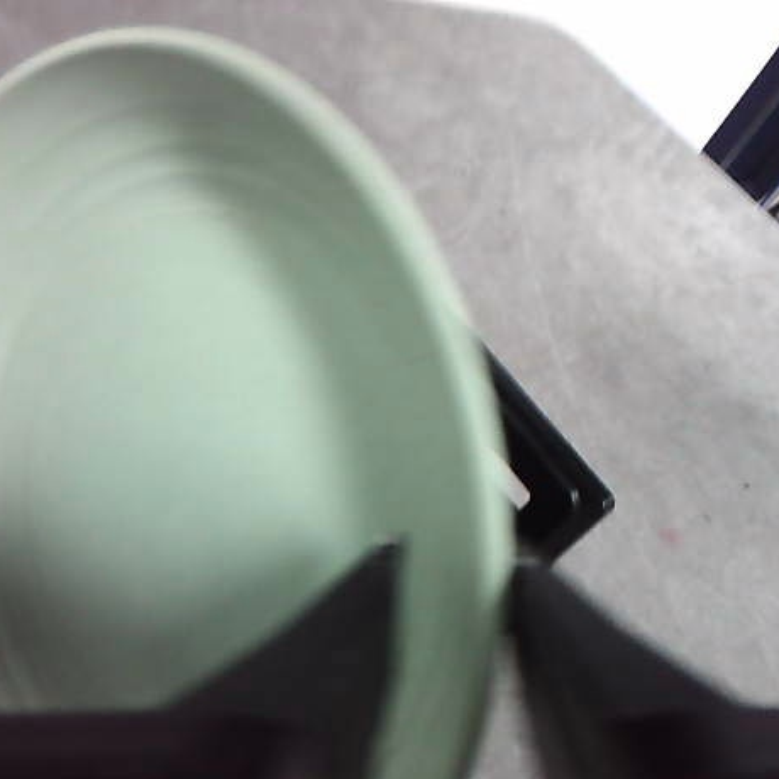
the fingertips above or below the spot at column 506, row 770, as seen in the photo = above
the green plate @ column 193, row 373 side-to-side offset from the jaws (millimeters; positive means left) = 55
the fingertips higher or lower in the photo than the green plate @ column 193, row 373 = lower
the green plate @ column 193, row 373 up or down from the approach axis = up
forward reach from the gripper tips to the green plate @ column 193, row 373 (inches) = 1.9
